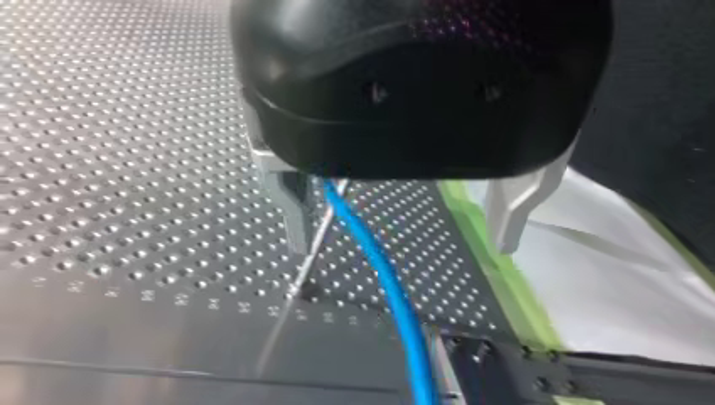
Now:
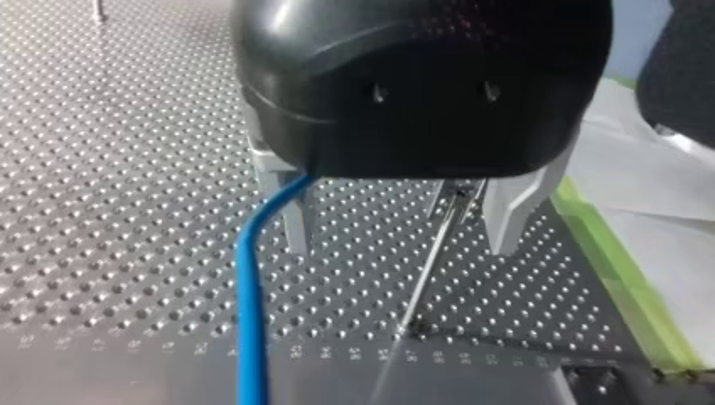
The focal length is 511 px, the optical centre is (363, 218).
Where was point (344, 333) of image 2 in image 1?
[234, 288]
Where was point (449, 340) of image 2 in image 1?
[339, 303]
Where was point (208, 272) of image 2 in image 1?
[89, 214]
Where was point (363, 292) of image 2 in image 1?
[257, 253]
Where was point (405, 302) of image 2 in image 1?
[299, 266]
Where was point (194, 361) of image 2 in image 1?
[64, 299]
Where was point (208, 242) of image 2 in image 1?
[92, 186]
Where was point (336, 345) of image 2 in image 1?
[225, 297]
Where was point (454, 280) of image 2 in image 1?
[349, 253]
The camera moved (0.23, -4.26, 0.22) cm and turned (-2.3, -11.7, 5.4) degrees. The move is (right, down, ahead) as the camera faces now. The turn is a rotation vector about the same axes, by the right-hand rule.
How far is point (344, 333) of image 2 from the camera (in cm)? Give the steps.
Same point in image 1: (234, 288)
Lens distortion: small
Without the rotation = (234, 288) rotated by (2.3, 11.7, -5.4) degrees = (347, 272)
Parallax in y = 272 - 333 = -61 px
Pixels from centre = 272 - 218 = 54 px
Depth = (focal length * move down - pixels from centre * move ahead) / parallax = (511 * (-4.26) - 54 * 0.22) / (-61) = (-2176.86 - 11.88) / (-61) = -2188.74 / (-61) = 35.9 cm
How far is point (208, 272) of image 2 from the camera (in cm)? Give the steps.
Same point in image 1: (89, 214)
Lens distortion: small
Without the rotation = (89, 214) rotated by (2.3, 11.7, -5.4) degrees = (211, 214)
Parallax in y = 214 - 272 = -58 px
Pixels from centre = 214 - 218 = -4 px
Depth = (focal length * move down - pixels from centre * move ahead) / parallax = (511 * (-4.26) - (-4) * 0.22) / (-58) = (-2176.86 - (-0.88)) / (-58) = -2175.98 / (-58) = 37.5 cm
